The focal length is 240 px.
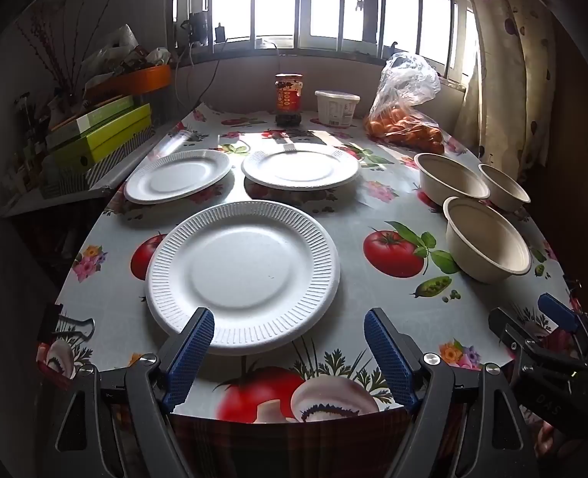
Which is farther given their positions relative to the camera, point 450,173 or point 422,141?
point 422,141

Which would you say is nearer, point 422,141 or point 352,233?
point 352,233

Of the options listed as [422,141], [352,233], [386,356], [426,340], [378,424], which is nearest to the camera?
[386,356]

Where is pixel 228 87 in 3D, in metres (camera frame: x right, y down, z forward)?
(-0.212, -0.501, 0.638)

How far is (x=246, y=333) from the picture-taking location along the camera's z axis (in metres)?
0.154

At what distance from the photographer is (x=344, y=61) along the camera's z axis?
23.54 inches

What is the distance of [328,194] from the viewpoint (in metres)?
0.302

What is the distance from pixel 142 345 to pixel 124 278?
0.270 feet

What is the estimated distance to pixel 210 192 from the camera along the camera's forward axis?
0.990ft

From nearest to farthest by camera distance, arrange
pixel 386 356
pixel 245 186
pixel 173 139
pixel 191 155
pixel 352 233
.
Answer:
pixel 386 356 < pixel 352 233 < pixel 245 186 < pixel 191 155 < pixel 173 139

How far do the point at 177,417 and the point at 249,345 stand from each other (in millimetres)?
75

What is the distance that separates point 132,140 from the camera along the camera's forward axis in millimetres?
462

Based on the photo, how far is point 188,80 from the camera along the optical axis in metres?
0.602

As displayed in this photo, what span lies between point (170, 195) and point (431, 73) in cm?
56.8

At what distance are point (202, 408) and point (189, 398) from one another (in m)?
0.012

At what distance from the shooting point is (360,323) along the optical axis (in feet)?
0.555

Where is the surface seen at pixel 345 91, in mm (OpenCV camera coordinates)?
(174, -494, 663)

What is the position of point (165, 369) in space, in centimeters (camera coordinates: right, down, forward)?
(-4.3, 4.3, 6.1)

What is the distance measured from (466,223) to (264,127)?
48.4cm

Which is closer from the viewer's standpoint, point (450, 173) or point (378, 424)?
point (378, 424)

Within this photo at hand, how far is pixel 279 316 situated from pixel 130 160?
0.513 metres

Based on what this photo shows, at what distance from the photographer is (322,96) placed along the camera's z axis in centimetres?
51.0

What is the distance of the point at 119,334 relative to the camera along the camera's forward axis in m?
0.146
